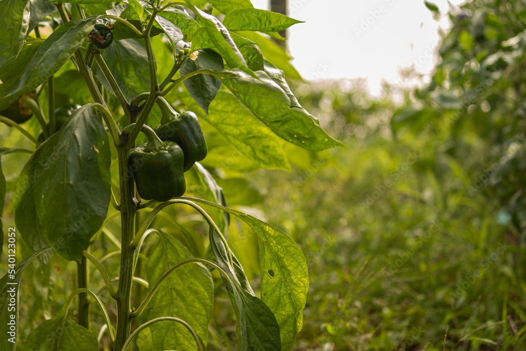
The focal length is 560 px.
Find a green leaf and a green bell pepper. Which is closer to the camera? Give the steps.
Green leaf: pixel (73, 183), depth ≈ 60.5 cm
Green bell pepper: pixel (182, 132), depth ≈ 70.0 cm
Depths: 60.5 < 70.0
Answer: green leaf
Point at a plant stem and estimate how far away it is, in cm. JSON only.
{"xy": [83, 295], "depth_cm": 85.1}
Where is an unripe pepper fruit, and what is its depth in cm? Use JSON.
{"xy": [158, 168], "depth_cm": 65.9}
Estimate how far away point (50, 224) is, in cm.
60.4
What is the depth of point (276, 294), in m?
0.75
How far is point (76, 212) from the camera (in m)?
0.60
